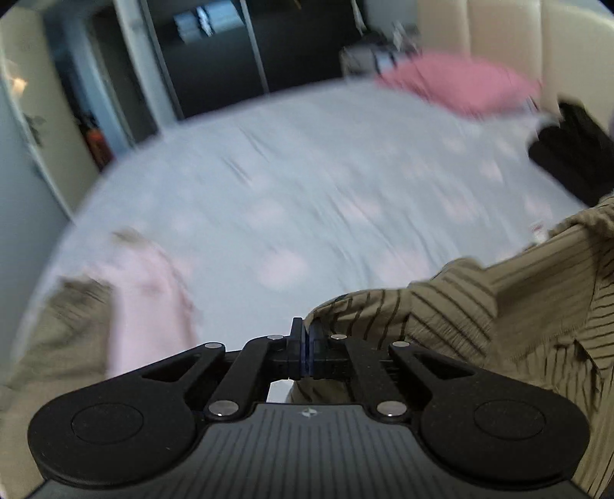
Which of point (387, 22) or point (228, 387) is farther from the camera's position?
point (387, 22)

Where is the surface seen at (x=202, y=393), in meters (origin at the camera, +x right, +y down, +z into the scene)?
(-0.031, 0.039, 0.071)

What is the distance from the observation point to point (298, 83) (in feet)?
6.549

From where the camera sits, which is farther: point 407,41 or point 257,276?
point 407,41

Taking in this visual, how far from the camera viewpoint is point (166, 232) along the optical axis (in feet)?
1.779

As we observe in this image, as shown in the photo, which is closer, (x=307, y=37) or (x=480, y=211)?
(x=480, y=211)

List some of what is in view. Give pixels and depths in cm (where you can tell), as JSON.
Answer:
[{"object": "pink pillow", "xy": [461, 83], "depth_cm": 76.7}, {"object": "pale pink garment", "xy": [150, 299], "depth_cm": 31.8}, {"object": "striped shirt", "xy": [480, 307]}, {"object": "bed", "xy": [307, 173], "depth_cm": 59.8}]

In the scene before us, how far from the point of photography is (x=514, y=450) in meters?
0.037

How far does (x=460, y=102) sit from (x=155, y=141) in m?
1.271

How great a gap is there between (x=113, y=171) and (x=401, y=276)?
122.1cm

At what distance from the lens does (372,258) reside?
0.396 meters

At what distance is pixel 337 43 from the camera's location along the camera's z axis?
1.850m

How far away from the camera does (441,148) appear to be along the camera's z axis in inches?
23.69

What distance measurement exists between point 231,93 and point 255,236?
6.403 feet

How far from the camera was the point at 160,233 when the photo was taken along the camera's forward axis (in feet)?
1.786

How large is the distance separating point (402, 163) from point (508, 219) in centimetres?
25.8

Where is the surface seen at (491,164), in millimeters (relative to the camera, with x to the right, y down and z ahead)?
(404, -206, 529)

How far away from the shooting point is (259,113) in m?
1.015
